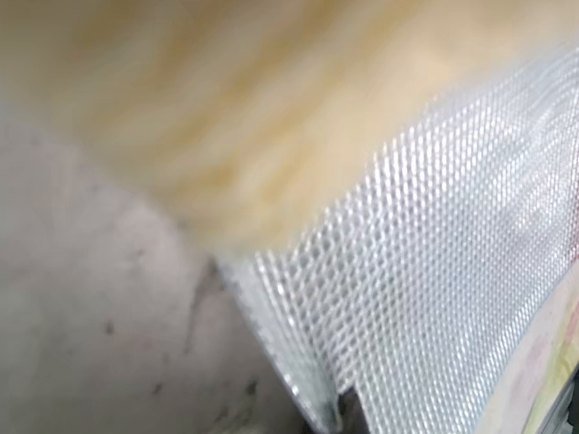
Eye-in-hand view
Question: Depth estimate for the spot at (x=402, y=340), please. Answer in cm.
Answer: I'd say 11.1 cm.

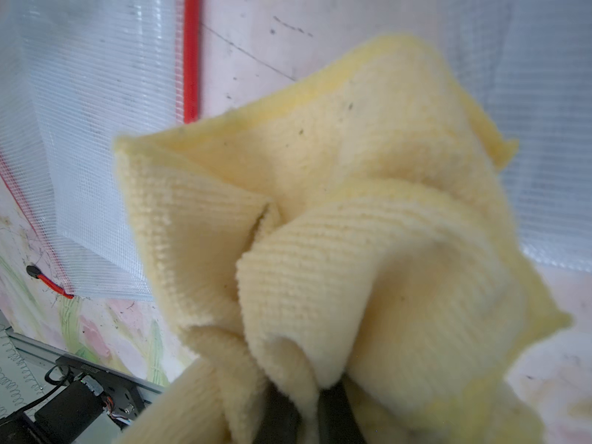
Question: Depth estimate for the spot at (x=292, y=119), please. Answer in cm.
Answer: I'd say 6.4 cm.

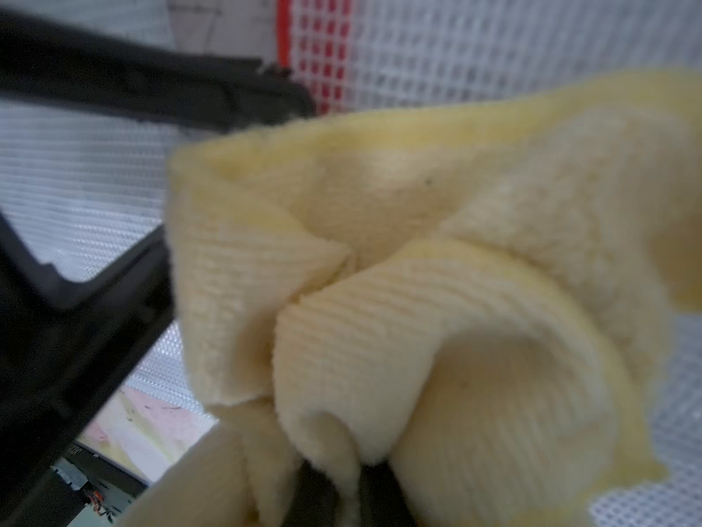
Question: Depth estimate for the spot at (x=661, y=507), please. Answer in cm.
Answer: I'd say 8.4 cm.

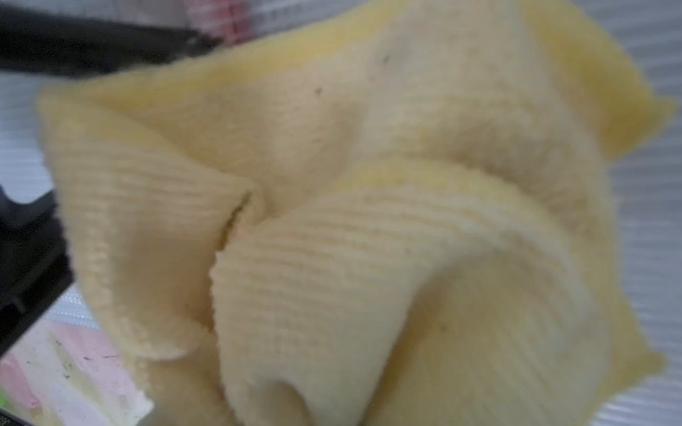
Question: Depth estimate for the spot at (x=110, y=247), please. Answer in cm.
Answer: I'd say 5.7 cm.

